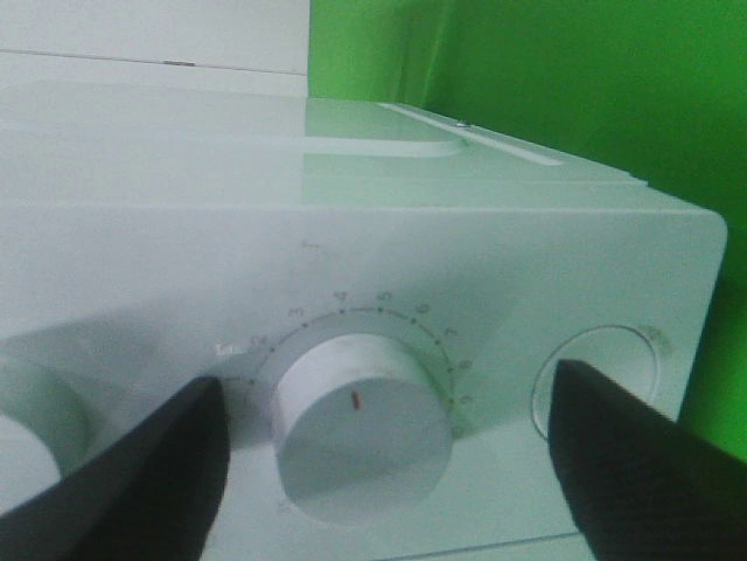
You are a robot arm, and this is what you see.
The true width of the round button at pixel column 362, row 429 is 1.3 inches.
